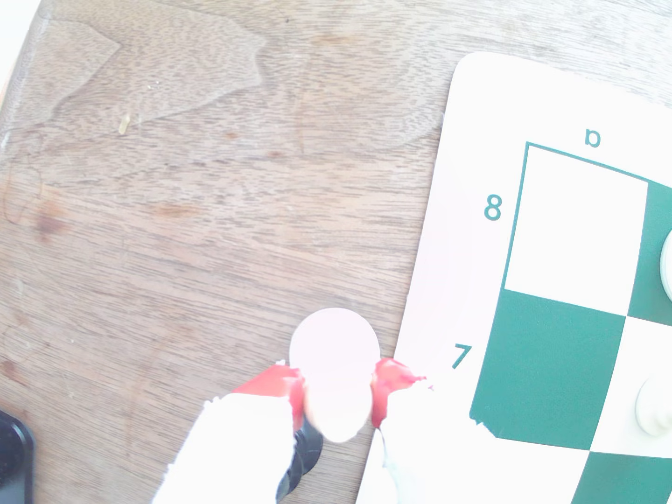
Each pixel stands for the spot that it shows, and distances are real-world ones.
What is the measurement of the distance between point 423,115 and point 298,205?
3.8cm

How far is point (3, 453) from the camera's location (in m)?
0.14

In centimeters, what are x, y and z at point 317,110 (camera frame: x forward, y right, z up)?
(14.0, -0.4, 3.5)

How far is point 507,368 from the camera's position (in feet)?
0.44

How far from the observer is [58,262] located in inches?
5.71

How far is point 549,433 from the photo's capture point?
0.436 feet

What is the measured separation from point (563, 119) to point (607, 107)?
0.01 metres

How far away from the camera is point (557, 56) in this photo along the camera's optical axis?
13.6 centimetres

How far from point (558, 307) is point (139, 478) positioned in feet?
0.40

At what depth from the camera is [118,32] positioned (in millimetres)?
145

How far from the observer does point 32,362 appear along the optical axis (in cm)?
14.5

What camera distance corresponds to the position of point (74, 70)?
14.6cm

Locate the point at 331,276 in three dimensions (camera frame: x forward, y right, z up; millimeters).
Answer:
(139, -1, -6)

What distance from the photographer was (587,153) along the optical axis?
13.4 centimetres

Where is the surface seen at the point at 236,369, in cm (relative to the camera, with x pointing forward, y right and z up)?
(14.0, -2.5, -2.9)

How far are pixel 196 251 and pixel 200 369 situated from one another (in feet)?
0.10

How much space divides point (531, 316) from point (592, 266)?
2.1 cm

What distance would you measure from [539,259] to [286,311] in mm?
64
